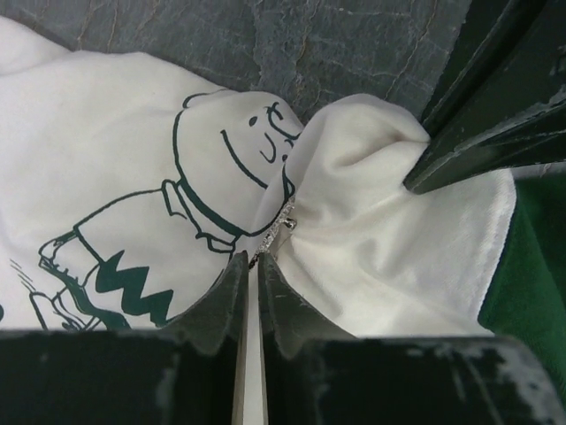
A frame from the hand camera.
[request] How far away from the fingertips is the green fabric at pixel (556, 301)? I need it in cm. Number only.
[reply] 10.6
